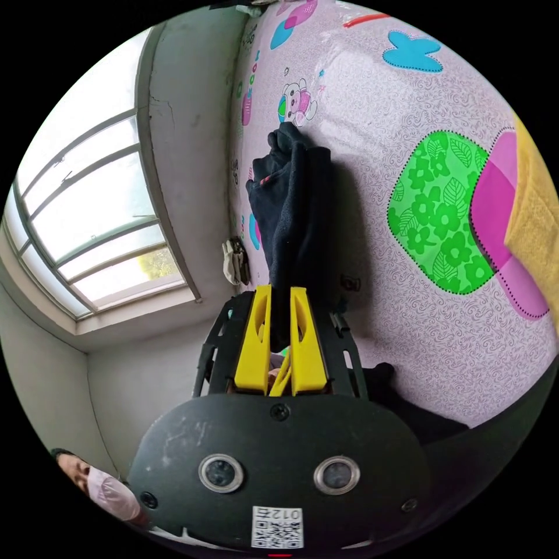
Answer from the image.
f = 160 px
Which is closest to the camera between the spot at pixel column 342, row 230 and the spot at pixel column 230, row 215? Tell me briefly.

The spot at pixel column 342, row 230, I think.

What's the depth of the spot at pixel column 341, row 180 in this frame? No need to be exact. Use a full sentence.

The spot at pixel column 341, row 180 sits about 209 mm away.

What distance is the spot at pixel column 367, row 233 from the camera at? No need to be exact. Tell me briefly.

I'd say 202 mm.

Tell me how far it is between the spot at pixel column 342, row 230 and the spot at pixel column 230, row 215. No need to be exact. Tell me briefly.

They're about 1076 mm apart.

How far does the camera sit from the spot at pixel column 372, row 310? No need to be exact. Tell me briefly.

Depth: 225 mm.

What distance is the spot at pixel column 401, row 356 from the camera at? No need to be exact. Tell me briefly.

185 mm.

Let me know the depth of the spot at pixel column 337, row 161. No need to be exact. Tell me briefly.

Somewhere near 200 mm.

